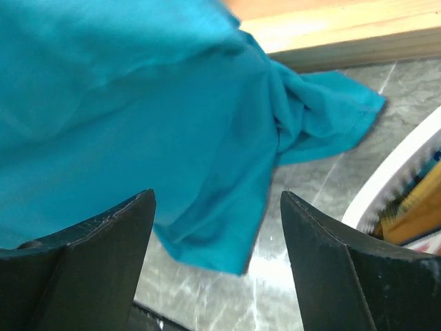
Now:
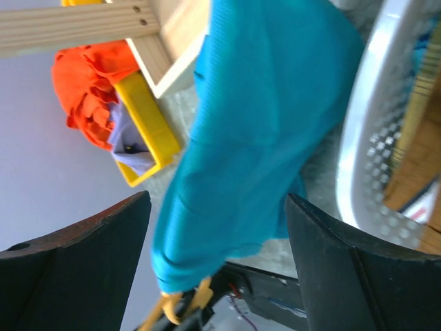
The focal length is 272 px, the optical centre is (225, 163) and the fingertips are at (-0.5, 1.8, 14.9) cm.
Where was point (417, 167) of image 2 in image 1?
[436, 209]
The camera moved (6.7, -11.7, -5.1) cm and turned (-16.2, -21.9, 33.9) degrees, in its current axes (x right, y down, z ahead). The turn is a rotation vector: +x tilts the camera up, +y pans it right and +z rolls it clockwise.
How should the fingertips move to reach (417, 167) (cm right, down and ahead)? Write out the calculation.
Match in image 1: (436, 209)
Lens distortion: small
With the camera's turn undone = (436, 209) rotated by (16.2, 21.9, -33.9) degrees = (669, -118)
Parallax in y = -118 - 167 = -285 px
Pixels from centre = -118 - 163 = -281 px
Depth = (focal length * move down - pixels from centre * move ahead) / parallax = (272 * (-11.7) - (-281) * (-5.1)) / (-285) = (-3182.4 - 1433.1) / (-285) = -4615.5 / (-285) = 16.2 cm
Right of the camera ≈ 11.6 cm
Down from the camera ≈ 0.2 cm
Offset = (right, down, depth) - fingertips = (11.6, 0.2, 16.2) - (-0.5, 1.8, 14.9) = (12.1, -1.6, 1.3) cm
Would the fingertips close on that exact spot? no
